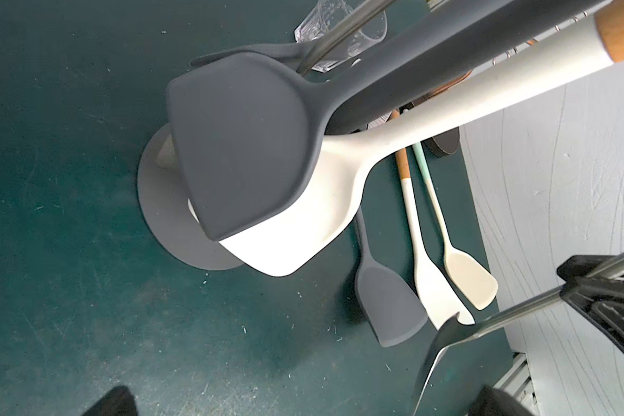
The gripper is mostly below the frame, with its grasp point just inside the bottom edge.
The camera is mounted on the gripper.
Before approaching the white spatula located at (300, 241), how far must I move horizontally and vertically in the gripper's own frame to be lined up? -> 0.4 cm left and 2.5 cm down
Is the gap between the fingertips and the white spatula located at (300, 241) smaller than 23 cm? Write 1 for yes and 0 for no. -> 1
